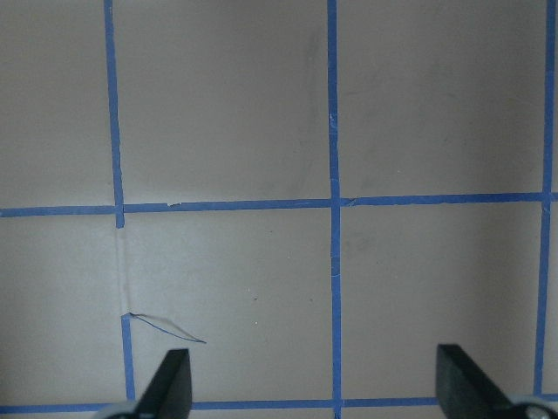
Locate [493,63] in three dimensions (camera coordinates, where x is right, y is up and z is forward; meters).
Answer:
(0.231, 0.159, 0.440)

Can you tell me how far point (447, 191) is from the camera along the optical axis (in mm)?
456

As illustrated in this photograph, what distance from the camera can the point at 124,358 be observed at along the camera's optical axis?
1.579ft

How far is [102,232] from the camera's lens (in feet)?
1.527

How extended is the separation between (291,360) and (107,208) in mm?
276

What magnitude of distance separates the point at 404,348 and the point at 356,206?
178 millimetres

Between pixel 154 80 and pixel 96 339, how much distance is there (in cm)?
30.7

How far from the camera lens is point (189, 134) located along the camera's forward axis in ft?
1.483

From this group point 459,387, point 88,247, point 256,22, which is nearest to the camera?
point 459,387

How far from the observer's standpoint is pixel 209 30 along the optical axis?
0.440 m

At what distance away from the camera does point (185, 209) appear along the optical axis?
1.513 ft

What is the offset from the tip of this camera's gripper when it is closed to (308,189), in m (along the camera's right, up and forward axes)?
(0.019, 0.080, 0.297)

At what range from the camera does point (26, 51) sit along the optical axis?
444mm

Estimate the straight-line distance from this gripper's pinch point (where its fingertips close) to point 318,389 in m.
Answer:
0.360

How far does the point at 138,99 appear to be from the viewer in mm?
449

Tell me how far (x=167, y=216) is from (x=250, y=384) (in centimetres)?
22.2

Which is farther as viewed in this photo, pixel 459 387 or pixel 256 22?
pixel 256 22

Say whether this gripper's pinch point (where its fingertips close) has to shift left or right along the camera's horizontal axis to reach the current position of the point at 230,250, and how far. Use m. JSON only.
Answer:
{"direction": "left", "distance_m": 0.069}

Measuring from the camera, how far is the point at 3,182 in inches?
18.15

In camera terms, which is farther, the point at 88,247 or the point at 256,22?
the point at 88,247

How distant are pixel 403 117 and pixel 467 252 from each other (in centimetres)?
17.1

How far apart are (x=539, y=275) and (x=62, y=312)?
0.557m

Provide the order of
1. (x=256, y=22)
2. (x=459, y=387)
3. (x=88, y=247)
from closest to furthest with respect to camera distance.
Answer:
(x=459, y=387) < (x=256, y=22) < (x=88, y=247)

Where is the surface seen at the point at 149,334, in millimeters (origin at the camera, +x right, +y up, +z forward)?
(-155, -147, 478)

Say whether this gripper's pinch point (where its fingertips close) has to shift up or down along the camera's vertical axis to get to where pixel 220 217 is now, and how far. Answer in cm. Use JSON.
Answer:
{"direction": "up", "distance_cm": 4.8}

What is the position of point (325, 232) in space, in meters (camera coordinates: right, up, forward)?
(0.051, -0.026, 0.462)

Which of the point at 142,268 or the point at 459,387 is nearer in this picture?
the point at 459,387
